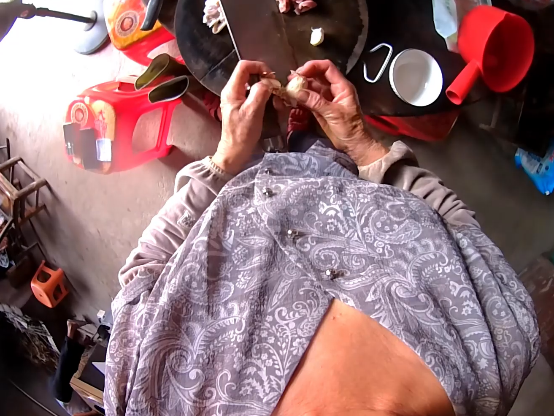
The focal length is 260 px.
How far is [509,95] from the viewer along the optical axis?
0.880 meters

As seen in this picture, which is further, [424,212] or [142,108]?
[142,108]

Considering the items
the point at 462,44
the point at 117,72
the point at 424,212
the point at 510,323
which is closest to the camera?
the point at 510,323

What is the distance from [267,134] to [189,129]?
102.3 cm

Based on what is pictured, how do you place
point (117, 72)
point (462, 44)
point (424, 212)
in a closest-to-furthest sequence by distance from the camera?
point (424, 212) < point (462, 44) < point (117, 72)

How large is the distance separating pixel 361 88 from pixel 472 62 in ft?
0.835

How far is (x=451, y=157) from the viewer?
132.2 cm

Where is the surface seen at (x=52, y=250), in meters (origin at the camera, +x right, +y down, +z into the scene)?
(-1.996, 0.400, 1.637)

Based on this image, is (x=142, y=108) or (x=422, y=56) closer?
(x=422, y=56)

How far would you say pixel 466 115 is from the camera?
1.147m

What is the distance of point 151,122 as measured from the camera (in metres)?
1.197

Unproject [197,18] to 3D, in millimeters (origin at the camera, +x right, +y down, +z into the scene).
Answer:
(-156, -360, 386)

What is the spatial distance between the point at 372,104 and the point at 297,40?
0.668 feet

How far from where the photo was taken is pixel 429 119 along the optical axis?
74.8cm

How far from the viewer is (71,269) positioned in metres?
1.691

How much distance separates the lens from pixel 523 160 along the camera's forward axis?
3.685ft

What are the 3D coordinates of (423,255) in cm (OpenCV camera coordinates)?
(12.6, 4.2, 19.7)

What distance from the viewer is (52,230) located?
1505 mm

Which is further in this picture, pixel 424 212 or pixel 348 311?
pixel 424 212

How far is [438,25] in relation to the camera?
15.33 inches

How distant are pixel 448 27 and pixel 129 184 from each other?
1628mm

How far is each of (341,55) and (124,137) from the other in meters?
0.804

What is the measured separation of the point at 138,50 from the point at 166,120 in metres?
0.389
